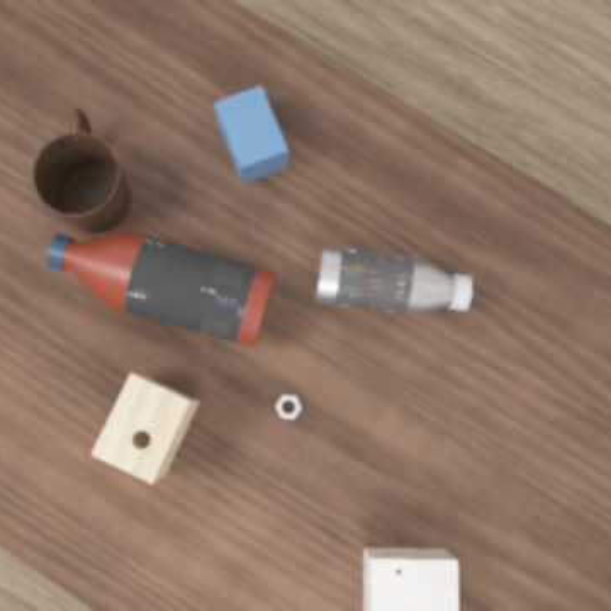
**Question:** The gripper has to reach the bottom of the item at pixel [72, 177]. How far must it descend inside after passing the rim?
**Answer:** Around 7.1 cm.

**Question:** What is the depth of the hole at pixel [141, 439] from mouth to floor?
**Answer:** Around 2.4 cm.

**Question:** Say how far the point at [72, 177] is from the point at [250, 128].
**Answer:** Around 17.1 cm.

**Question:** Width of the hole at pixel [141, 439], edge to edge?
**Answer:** Around 1.5 cm.

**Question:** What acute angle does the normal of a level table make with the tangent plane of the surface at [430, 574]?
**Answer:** Around 90 deg.

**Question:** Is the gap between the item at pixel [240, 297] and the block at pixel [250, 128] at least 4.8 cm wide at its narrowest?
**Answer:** Yes.

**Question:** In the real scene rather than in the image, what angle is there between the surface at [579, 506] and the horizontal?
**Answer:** Around 0 deg.

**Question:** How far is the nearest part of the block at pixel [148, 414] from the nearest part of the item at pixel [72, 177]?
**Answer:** Around 13.3 cm.

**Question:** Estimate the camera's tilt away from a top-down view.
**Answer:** Around 8 deg.

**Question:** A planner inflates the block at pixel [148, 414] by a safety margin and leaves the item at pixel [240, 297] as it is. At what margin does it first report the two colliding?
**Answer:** Around 4.8 cm.

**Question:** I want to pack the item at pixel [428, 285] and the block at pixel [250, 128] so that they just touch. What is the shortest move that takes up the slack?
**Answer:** Around 8.5 cm.

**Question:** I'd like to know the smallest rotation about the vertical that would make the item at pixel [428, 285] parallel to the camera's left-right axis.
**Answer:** Around 7 deg.

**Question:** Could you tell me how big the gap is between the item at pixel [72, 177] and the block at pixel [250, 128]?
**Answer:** Around 9.5 cm.

